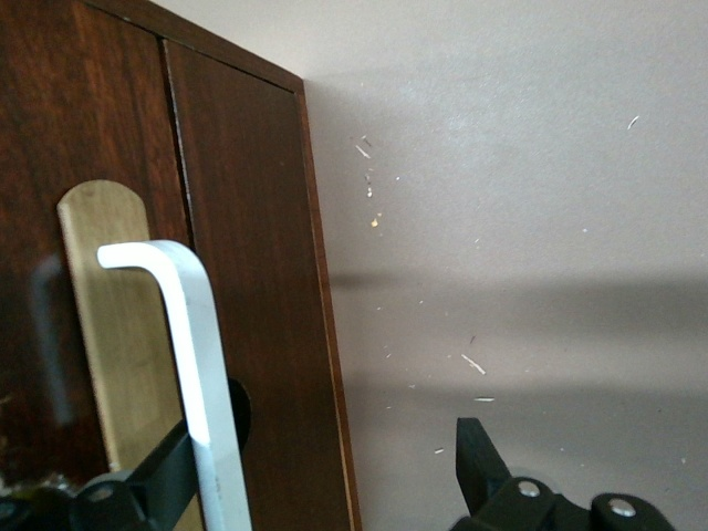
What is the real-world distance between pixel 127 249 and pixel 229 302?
66 millimetres

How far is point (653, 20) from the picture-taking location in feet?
0.645

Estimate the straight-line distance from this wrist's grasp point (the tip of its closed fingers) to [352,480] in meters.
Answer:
0.152

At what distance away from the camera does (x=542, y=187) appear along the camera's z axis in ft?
0.737

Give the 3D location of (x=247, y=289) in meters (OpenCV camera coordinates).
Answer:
(-0.052, 0.009, 0.204)

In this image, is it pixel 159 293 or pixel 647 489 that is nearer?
pixel 159 293

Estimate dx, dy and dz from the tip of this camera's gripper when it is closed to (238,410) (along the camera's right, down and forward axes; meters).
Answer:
(-0.041, -0.001, 0.021)

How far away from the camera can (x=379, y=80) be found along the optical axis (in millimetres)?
250

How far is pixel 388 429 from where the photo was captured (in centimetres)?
28.1

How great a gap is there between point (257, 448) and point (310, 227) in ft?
0.422

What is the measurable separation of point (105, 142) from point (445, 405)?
22.3 cm

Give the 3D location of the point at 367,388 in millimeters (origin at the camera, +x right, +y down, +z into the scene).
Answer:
(7, 78, 283)

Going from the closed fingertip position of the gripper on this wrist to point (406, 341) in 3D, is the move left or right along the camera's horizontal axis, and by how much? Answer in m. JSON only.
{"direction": "right", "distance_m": 0.041}

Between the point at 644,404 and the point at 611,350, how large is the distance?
32mm

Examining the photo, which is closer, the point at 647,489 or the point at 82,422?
the point at 82,422

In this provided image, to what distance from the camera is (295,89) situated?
0.850 feet

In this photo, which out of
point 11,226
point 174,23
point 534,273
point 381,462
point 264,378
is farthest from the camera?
point 381,462

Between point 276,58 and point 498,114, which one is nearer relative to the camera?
point 498,114

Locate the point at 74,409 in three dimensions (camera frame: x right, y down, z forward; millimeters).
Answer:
(-83, 41, 124)

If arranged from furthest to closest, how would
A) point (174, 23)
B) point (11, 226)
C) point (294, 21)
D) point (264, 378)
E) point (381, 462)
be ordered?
point (381, 462), point (294, 21), point (264, 378), point (174, 23), point (11, 226)

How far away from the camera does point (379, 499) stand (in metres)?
0.292

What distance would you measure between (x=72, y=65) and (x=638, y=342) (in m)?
0.268

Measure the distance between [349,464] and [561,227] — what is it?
20.1 cm

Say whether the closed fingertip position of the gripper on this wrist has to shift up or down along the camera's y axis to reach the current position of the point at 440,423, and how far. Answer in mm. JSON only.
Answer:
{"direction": "down", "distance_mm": 33}

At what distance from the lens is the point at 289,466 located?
224 mm

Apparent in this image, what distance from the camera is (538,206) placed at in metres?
0.227

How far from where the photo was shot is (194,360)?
127 mm
